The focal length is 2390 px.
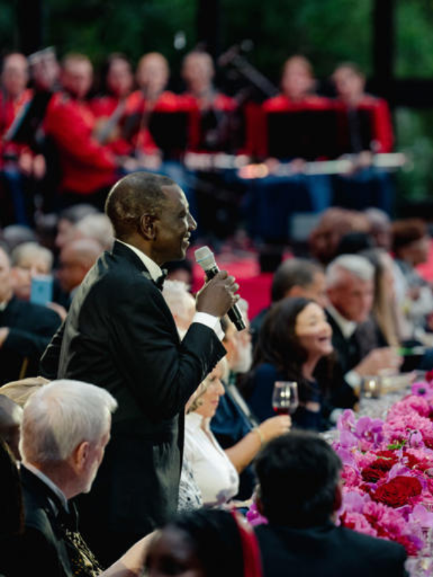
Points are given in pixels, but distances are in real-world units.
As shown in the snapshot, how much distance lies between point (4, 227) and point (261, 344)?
9917 millimetres

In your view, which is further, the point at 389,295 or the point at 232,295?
the point at 389,295

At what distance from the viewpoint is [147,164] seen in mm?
18807

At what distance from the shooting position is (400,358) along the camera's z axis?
11.3 metres

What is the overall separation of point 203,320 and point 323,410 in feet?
12.5

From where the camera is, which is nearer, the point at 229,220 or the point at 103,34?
the point at 229,220

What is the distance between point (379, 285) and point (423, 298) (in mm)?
2125

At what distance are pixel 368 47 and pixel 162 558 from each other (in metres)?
36.1

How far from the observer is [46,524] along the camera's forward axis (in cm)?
531

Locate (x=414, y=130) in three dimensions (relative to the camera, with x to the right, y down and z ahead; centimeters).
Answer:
(342, -273, 4131)

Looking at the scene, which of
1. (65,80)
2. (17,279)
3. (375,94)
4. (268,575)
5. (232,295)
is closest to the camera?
(268,575)

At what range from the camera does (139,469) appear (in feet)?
20.3

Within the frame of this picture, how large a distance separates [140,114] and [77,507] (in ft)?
48.0

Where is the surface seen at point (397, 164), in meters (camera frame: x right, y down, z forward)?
(1.89, -1.30, 24.95)

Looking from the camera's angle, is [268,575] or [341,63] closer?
[268,575]

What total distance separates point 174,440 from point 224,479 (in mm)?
1431

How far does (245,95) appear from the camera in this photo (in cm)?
2299

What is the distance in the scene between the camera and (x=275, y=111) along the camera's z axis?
74.8 ft

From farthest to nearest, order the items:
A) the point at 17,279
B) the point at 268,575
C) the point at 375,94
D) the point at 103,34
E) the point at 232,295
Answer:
the point at 103,34 > the point at 375,94 > the point at 17,279 > the point at 232,295 > the point at 268,575

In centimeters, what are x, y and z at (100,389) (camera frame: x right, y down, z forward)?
(-27, 24, 561)

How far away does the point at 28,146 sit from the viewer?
1900cm

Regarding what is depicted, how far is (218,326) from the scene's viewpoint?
20.4ft

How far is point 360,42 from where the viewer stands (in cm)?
4022
